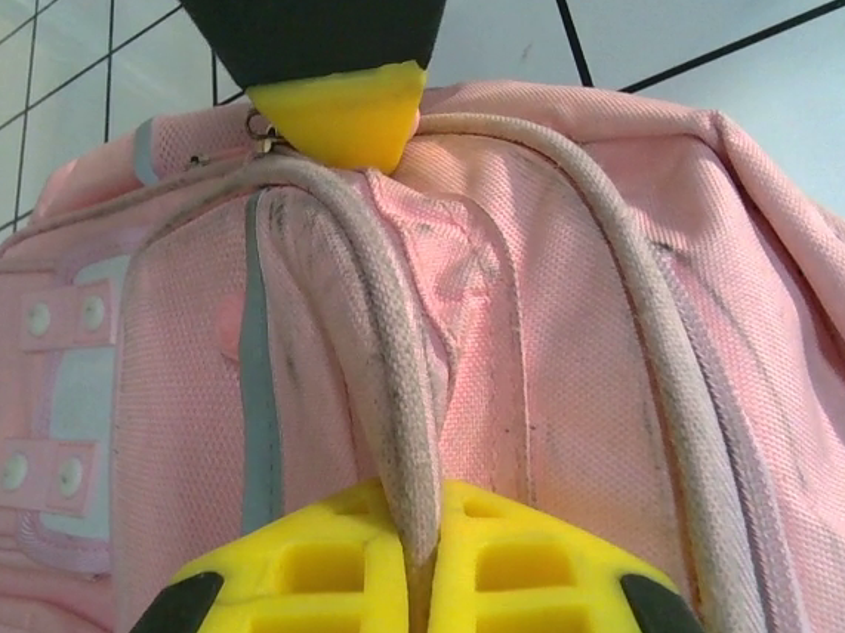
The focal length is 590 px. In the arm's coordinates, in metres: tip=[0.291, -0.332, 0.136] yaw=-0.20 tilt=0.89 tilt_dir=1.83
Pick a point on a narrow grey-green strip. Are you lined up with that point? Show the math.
Narrow grey-green strip: at (262, 438)
Going straight down, the gripper lands at: (583, 500)
Error right in the picture ~ -0.032 m
Error up in the picture ~ 0.013 m
Picture right, in the arm's axes = (cos(yaw), sin(yaw)) = (cos(-0.20), sin(-0.20)) = (0.980, -0.199)
Picture up, in the arm's axes = (-sin(yaw), cos(yaw)) = (0.199, 0.980)
Move = error right * picture right + error up * picture up = -0.032 * (0.980, -0.199) + 0.013 * (0.199, 0.980) = (-0.029, 0.019) m
New position = tip + move = (0.291, -0.332) + (-0.029, 0.019) = (0.262, -0.313) m
Distance to move = sqrt((-0.029)**2 + 0.019**2) = 0.035 m
Lined up (within 0.02 m)? 0.035 >= 0.02, so no
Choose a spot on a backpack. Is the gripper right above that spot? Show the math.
Backpack: at (588, 314)
Going straight down, the gripper lands at: (583, 500)
Error right in the picture ~ 0.028 m
Error up in the picture ~ 0.034 m
Picture right, in the arm's axes = (cos(yaw), sin(yaw)) = (cos(-0.20), sin(-0.20)) = (0.980, -0.199)
Picture up, in the arm's axes = (-sin(yaw), cos(yaw)) = (0.199, 0.980)
Move = error right * picture right + error up * picture up = 0.028 * (0.980, -0.199) + 0.034 * (0.199, 0.980) = (0.034, 0.028) m
New position = tip + move = (0.291, -0.332) + (0.034, 0.028) = (0.325, -0.304) m
Distance to move = sqrt(0.034**2 + 0.028**2) = 0.044 m
Lined up (within 0.02 m)? 0.044 >= 0.02, so no
